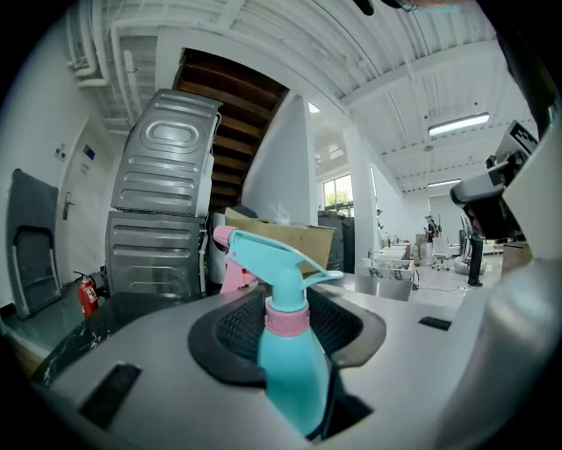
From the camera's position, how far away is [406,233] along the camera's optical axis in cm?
458.2

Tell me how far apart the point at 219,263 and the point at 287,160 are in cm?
129.7

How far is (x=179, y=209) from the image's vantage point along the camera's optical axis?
1.899 feet

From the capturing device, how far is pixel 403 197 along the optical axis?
4.720 metres

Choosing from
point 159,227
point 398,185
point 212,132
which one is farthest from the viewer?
point 398,185

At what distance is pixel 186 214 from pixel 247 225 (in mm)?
340

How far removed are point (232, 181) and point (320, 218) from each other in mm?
1527

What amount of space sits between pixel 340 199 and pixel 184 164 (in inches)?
211.96

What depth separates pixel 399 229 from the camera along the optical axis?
4.815 metres

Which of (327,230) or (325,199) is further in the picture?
(325,199)

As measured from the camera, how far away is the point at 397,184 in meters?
3.764

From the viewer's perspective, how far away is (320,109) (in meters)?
1.358

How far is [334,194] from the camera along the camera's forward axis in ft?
17.261

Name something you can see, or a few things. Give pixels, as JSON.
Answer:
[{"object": "spray bottle", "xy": [290, 377]}]

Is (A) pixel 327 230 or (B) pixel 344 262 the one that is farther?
(B) pixel 344 262

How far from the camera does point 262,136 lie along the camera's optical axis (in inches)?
63.22

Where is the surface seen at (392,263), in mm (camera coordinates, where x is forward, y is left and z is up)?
(890, -908, -332)

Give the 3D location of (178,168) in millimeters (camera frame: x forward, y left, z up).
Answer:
(570, 551, 293)
